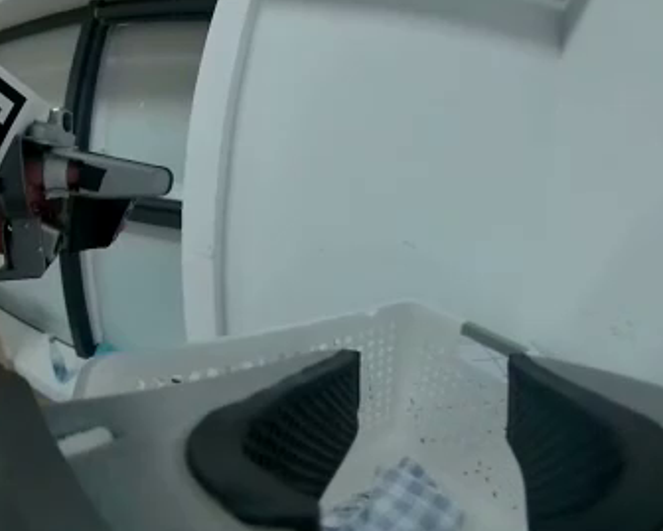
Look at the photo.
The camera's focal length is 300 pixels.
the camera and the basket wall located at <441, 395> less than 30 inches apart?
Yes
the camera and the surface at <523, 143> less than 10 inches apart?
No
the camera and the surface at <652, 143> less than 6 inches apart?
No
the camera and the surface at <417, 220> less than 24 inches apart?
No
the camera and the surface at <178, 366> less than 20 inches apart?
Yes
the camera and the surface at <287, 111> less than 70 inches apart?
Yes
